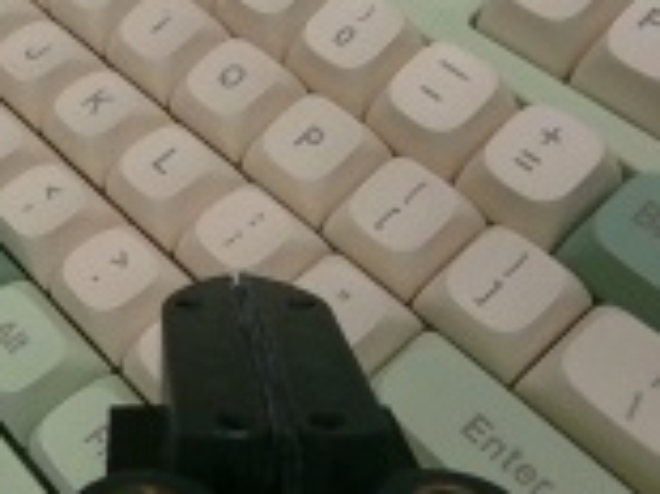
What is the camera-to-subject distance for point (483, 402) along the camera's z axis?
0.13 meters

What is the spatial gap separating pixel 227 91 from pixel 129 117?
1.7cm

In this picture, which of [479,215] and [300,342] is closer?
[300,342]

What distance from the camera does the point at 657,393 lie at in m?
0.12

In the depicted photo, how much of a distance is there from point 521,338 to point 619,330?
12 millimetres

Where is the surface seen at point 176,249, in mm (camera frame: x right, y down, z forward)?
(-24, 0, 145)

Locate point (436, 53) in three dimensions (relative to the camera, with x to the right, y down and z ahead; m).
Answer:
(0.016, -0.030, 0.153)

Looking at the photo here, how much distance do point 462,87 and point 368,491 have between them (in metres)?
0.09

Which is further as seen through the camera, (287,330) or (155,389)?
(155,389)

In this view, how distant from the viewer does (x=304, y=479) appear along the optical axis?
75mm

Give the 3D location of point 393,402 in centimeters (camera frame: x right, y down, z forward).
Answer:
(0.8, 2.1, 12.6)

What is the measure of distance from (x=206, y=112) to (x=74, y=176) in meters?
0.03

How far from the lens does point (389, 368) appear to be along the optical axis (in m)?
0.13

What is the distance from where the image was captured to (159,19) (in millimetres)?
165

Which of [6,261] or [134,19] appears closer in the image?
[6,261]

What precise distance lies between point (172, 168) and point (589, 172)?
0.203ft

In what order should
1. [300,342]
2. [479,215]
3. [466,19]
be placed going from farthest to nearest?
[466,19]
[479,215]
[300,342]

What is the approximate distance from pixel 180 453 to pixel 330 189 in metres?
0.08

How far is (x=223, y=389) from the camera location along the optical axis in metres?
0.08

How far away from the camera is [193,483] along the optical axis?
0.07 m

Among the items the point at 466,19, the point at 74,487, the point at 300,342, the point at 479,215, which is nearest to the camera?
the point at 300,342

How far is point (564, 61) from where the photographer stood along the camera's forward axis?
0.16 metres

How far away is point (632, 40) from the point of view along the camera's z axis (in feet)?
0.49
